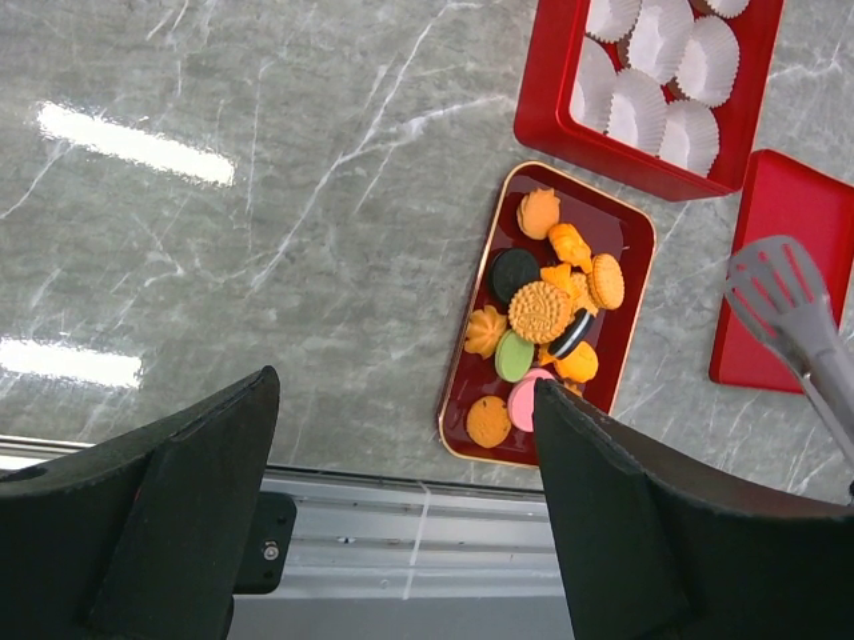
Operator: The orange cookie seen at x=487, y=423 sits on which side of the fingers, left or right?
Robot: right
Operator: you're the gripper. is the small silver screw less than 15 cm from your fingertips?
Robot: nope
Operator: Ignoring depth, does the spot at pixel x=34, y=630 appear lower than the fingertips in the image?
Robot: yep
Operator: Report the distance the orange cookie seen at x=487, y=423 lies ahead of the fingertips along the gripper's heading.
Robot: roughly 12.8 cm
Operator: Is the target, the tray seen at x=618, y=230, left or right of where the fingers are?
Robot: right
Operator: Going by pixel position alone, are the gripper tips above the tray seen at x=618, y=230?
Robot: nope
